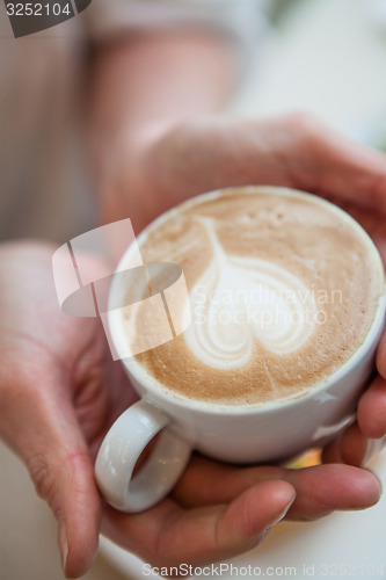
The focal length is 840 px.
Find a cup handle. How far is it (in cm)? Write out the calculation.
Position in the image: (129, 455)
Endpoints: (122, 510), (157, 407)
Apparent span = √((157 - 122)² + (510 - 407)²) = 109 px
Physical span ≈ 3.5 cm
Depth = focal length × physical span / apparent span = 840 × 3.5 / 109 = 27.0 cm
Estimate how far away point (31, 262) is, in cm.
34.4
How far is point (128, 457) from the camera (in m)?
0.261
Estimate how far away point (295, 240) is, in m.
0.300
